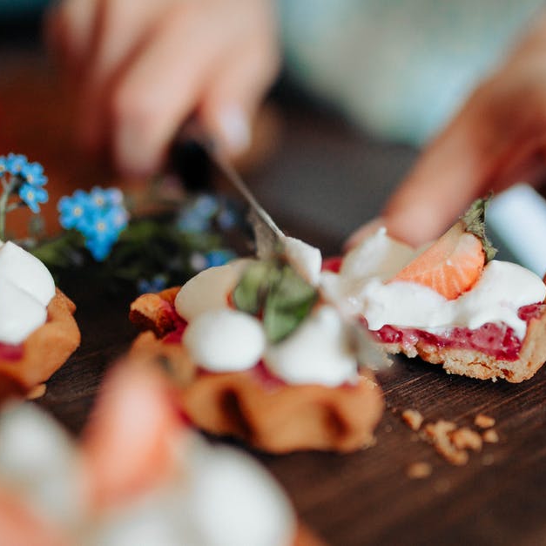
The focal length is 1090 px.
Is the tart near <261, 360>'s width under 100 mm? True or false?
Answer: True
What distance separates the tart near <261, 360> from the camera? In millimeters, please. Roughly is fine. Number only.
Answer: 246
